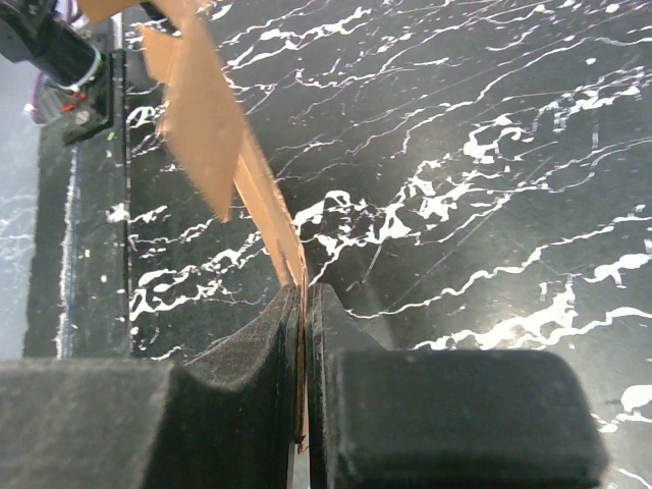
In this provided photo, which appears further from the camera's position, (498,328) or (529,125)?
(529,125)

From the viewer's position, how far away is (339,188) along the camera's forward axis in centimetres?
32.1

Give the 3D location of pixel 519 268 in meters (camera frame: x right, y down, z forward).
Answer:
(0.123, 0.013, 0.255)

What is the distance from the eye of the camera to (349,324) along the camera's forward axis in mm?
101

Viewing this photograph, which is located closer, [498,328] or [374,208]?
[498,328]

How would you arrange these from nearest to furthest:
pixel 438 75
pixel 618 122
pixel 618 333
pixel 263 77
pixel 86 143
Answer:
pixel 618 333, pixel 618 122, pixel 438 75, pixel 263 77, pixel 86 143

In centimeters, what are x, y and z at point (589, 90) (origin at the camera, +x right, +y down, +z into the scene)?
(18.5, -11.1, 27.9)

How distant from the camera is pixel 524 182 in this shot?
0.272 meters

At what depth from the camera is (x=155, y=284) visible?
1.151ft

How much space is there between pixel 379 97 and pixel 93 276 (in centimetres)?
31.5

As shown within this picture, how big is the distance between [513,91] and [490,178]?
75 mm

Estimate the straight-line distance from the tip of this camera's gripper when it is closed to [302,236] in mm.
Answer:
170

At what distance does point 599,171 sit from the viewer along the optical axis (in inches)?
10.18

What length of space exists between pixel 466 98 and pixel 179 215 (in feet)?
0.871

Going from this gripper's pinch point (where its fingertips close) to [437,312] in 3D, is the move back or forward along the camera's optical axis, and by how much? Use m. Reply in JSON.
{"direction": "forward", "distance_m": 0.114}

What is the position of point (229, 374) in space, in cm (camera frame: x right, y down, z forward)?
(-1.6, 2.1, 6.7)

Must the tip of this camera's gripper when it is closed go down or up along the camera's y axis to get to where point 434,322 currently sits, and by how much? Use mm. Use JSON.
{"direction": "down", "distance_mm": 32}

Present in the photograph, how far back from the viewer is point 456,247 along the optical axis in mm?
273

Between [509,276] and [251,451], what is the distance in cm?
23.1

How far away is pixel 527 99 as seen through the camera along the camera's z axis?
0.960 ft

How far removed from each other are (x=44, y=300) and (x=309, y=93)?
328 mm

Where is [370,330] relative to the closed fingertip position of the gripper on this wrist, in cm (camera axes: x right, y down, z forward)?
(3.8, 3.9, 12.5)

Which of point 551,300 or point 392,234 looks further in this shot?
point 392,234

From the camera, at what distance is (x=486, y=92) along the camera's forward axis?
306mm

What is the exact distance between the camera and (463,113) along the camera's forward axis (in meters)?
0.306

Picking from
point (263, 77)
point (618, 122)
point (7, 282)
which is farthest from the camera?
point (7, 282)

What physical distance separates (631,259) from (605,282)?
0.021 metres
